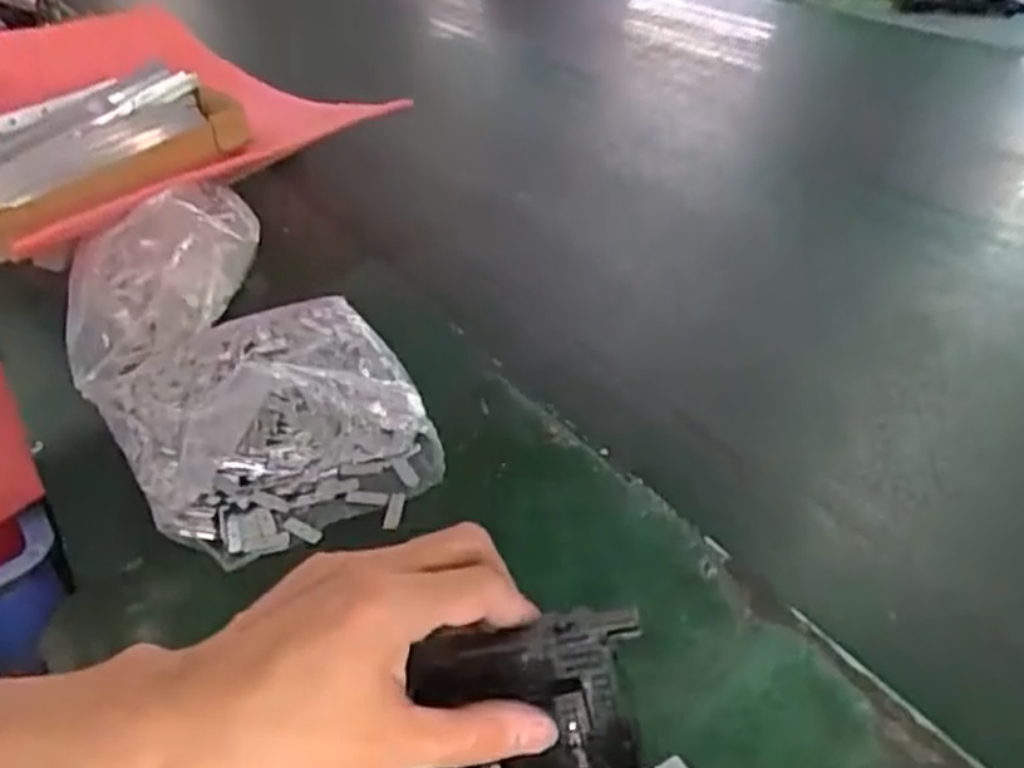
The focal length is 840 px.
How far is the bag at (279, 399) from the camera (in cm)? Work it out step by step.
Edge pixels: (189, 184), (390, 529)
Real span ≈ 27.0 cm
Apparent span = √((390 − 189)² + (529 − 184)²) = 399 px
Distance = focal length × real span / apparent span = 840 × 27.0 / 399 = 56.8 cm
